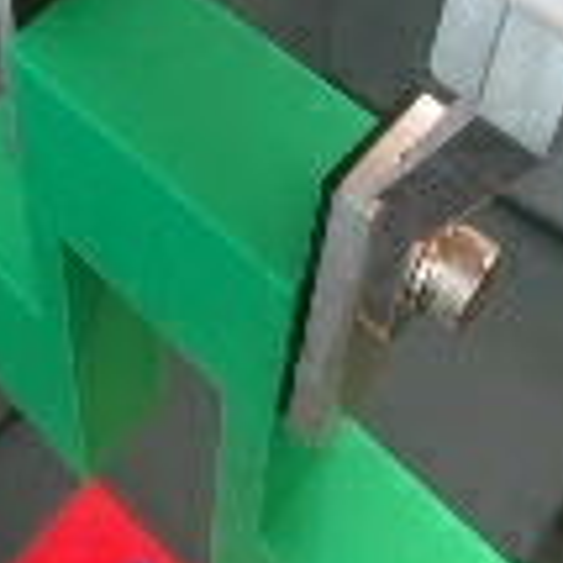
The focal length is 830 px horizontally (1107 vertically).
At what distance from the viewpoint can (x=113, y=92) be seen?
145mm

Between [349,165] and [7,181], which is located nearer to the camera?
[349,165]

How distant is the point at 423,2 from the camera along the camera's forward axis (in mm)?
668

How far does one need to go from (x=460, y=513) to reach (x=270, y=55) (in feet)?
1.234

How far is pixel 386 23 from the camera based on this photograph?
67.7cm

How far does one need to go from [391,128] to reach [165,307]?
0.166ft

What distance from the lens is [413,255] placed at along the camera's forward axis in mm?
118

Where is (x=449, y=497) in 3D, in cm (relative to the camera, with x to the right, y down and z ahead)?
(9.6, 9.5, 49.6)

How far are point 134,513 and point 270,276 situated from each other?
1.186 ft

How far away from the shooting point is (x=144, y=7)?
0.518ft

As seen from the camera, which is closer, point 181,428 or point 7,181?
point 7,181

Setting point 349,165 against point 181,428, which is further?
point 181,428

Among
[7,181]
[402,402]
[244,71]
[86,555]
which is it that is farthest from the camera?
[402,402]

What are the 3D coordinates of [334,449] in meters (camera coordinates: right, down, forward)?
(0.011, 0.028, 0.185)

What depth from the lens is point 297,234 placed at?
0.435 ft

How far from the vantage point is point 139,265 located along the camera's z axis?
0.150 metres

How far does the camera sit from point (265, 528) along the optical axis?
0.563 feet

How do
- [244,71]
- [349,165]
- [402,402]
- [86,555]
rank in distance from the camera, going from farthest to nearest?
1. [402,402]
2. [86,555]
3. [244,71]
4. [349,165]

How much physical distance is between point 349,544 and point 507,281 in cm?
44.7

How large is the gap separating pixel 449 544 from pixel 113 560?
246mm

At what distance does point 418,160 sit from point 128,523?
12.51 inches

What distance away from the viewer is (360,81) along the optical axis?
0.682 m

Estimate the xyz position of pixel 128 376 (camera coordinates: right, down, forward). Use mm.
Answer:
(-41, 19, 220)
